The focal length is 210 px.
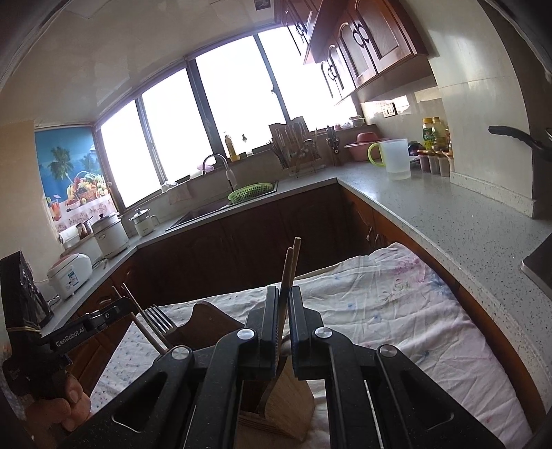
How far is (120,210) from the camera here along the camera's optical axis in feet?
5.699

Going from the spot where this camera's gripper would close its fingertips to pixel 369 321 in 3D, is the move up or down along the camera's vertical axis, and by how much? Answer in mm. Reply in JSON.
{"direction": "down", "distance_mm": 92}

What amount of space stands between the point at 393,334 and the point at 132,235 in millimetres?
2027

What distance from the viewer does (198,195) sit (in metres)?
1.564

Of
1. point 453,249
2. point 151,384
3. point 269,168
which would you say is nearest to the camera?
point 151,384

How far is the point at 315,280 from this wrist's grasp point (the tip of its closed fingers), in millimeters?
301

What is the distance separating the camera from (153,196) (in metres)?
1.695

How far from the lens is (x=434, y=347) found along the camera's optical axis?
0.193 m

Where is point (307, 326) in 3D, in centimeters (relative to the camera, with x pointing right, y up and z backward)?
(1.2, -3.9, -8.6)

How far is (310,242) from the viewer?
115.3 centimetres

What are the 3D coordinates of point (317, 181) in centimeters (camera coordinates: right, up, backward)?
(19.0, 28.2, -105.4)

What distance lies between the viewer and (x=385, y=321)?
0.890 ft

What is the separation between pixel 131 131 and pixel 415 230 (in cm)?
225.9

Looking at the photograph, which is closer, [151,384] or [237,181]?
[151,384]

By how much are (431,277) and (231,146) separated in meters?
1.517

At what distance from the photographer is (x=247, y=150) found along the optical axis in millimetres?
1539

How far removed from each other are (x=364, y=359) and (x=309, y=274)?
1.248ft

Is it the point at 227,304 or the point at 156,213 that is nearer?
the point at 227,304

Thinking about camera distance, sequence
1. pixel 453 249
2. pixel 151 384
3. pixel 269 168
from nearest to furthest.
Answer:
pixel 151 384 < pixel 453 249 < pixel 269 168

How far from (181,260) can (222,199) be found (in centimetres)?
50.9

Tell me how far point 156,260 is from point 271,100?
145.9 cm

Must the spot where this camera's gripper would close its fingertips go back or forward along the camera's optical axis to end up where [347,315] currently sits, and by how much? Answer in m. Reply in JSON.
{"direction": "forward", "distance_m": 0.182}

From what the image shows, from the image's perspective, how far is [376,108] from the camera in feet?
3.962

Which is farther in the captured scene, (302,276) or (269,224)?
(269,224)

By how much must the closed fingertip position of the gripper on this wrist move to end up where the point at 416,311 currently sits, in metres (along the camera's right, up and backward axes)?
(0.205, -0.077, -0.130)

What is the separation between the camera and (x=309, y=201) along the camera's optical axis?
3.527ft

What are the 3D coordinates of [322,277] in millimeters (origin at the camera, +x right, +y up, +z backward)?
(84, -83, -418)
